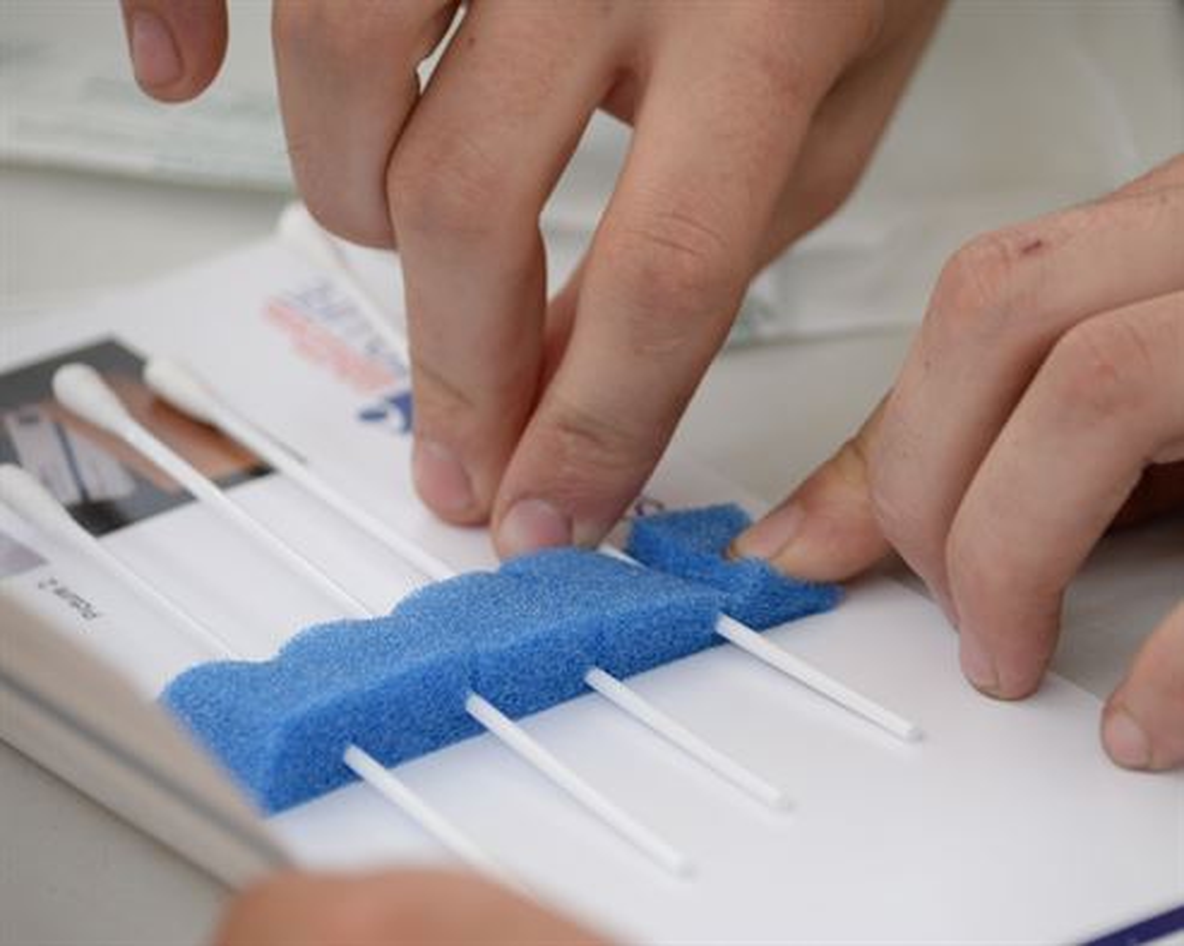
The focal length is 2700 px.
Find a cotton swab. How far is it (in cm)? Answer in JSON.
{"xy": [423, 560], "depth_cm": 34.9}
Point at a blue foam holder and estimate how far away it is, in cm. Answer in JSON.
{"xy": [469, 651], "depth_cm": 31.5}
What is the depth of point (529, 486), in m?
0.349
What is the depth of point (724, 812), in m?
0.306
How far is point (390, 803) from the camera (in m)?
0.306
